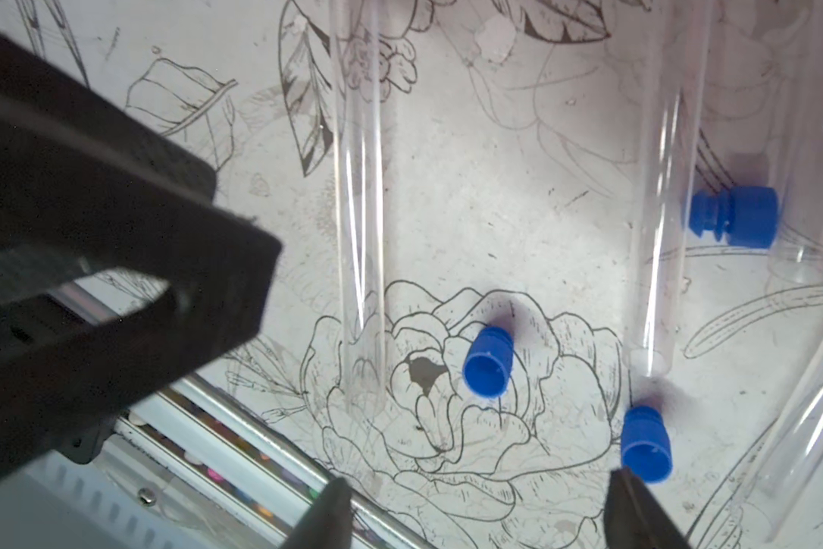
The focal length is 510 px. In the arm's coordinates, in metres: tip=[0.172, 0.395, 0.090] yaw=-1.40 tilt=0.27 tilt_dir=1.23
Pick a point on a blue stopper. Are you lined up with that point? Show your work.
Blue stopper: pixel (491, 351)
Going straight down, the gripper lands at: (543, 299)
Gap right in the image ≈ -0.014 m
Gap up in the image ≈ -0.010 m
Image right, in the arm's axes = (cos(yaw), sin(yaw)) = (cos(-1.40), sin(-1.40)) = (0.170, -0.985)
Image up, in the arm's axes = (-sin(yaw), cos(yaw)) = (0.985, 0.170)
Move = gap right × image right + gap up × image up = -0.014 × (0.170, -0.985) + (-0.010) × (0.985, 0.170) = (-0.012, 0.012) m
Goal = tip + move = (0.172, 0.395) + (-0.012, 0.012) = (0.160, 0.407) m
Distance to move = √((-0.012)² + 0.012²) = 0.017 m
Lined up (within 0.02 m)? 0.017 < 0.02, so yes
